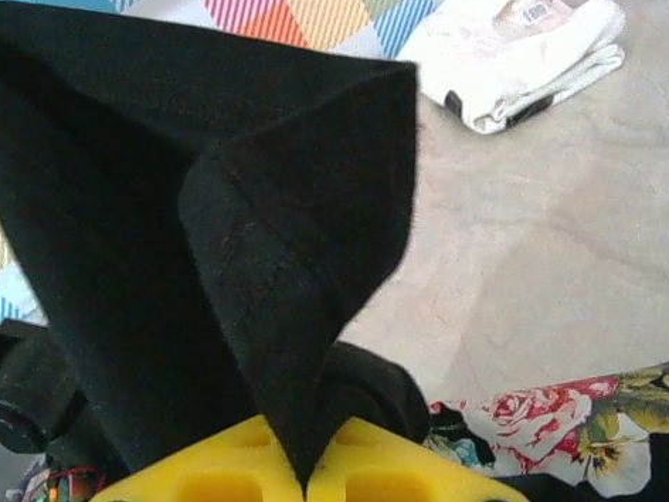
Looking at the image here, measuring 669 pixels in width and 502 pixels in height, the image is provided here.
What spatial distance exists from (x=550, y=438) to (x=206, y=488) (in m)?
0.275

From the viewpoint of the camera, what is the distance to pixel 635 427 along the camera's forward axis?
28.9 cm

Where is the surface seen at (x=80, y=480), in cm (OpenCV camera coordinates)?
(-21.3, 19.2, 45.7)

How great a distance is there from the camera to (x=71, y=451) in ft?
1.448

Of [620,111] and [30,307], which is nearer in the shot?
[620,111]

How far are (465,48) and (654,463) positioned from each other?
0.473m

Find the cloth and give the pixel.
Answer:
(133, 173)

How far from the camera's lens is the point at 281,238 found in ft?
0.236

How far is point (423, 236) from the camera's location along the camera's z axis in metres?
0.513

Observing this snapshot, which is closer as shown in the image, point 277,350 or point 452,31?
point 277,350

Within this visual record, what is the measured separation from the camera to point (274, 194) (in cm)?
7.3

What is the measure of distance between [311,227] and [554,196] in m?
0.446

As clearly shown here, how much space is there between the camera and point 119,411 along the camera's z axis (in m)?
0.107

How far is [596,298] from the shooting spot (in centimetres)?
39.8

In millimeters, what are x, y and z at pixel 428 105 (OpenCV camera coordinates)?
(110, -171, 657)

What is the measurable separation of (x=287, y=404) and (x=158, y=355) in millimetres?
45

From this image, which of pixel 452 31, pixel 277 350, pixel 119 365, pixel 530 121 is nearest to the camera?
pixel 277 350

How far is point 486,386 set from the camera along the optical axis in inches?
15.26
